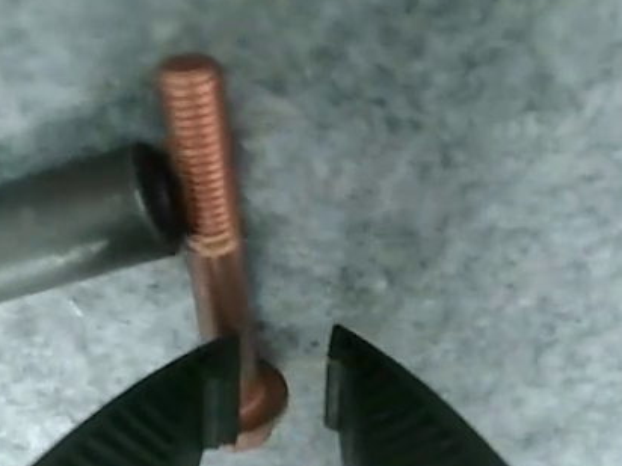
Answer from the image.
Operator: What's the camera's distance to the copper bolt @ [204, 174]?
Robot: About 10 cm.
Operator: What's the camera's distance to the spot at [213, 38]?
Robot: About 10 cm.
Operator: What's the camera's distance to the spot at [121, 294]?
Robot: About 13 cm.
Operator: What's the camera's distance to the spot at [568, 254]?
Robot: About 13 cm.
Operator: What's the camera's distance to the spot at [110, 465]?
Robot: About 9 cm.
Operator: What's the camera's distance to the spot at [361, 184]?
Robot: About 12 cm.
